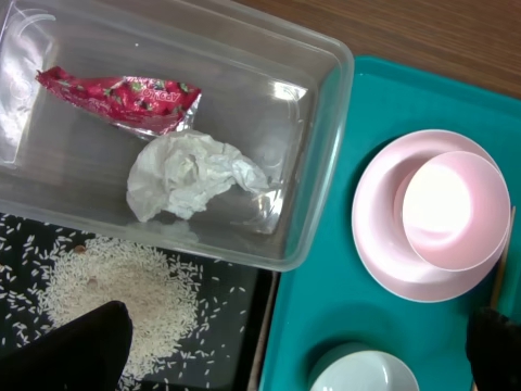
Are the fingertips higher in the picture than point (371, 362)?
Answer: yes
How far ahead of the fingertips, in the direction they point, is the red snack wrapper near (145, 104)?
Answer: 258 mm
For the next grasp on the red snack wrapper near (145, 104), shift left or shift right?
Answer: left
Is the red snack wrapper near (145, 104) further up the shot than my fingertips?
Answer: yes
